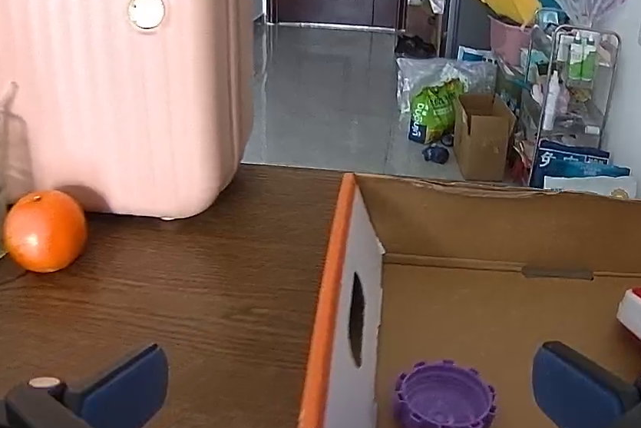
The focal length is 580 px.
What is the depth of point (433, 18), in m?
3.693
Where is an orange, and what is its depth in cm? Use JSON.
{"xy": [45, 226], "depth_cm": 36.4}
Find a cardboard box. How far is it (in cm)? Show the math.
Pixel: (484, 122)
Edge pixels: (455, 134), (510, 140)
Apparent size = sqrt((510 - 455)**2 + (140 - 134)**2) = 55 px
Real size ~ 22.2 cm
Depth = focal length * real size / apparent size = 580 * 22.2 / 55 = 234.1 cm
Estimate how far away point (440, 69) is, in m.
2.665
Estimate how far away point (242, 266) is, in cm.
40.8
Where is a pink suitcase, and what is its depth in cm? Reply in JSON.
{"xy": [113, 11], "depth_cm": 35.4}
